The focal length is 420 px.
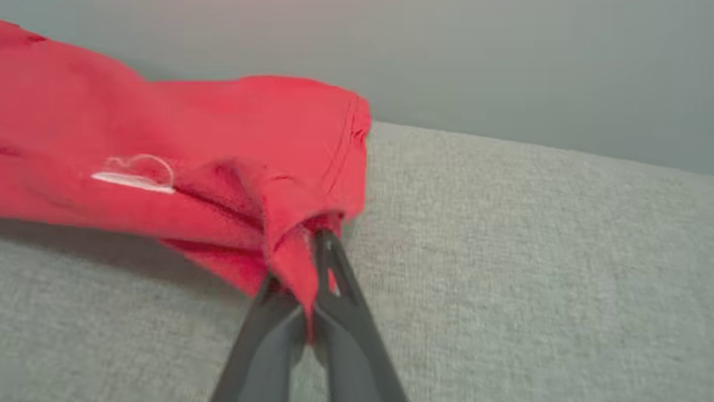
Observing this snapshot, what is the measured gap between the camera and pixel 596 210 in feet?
0.741

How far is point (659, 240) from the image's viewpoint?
21.8 cm

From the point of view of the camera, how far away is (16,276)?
0.143m

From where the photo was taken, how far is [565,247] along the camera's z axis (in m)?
0.202

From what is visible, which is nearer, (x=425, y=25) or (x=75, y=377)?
(x=75, y=377)

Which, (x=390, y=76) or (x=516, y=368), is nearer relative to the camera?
(x=516, y=368)

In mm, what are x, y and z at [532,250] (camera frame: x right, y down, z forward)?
(76, 22, 197)

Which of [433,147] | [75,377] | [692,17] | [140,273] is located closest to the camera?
[75,377]

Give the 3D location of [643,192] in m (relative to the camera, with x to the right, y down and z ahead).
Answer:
(0.150, -0.004, 0.244)

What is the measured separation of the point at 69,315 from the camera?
5.42 inches

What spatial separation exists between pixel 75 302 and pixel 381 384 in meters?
0.132

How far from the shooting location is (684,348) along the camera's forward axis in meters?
0.177

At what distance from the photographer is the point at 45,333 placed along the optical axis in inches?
5.20

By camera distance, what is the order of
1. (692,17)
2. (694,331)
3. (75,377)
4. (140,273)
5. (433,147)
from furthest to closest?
(692,17), (433,147), (694,331), (140,273), (75,377)

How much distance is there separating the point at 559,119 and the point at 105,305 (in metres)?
0.413

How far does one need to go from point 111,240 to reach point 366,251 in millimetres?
107

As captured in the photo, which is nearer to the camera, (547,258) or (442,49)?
(547,258)

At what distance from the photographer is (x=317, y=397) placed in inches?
5.33

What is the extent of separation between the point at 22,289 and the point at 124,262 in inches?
1.48

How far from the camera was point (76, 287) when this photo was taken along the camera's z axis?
0.145 m

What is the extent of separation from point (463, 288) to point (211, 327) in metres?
0.100

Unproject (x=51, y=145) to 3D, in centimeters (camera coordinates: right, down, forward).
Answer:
(-12.6, -2.3, 15.6)

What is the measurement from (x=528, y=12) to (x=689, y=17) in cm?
11.3
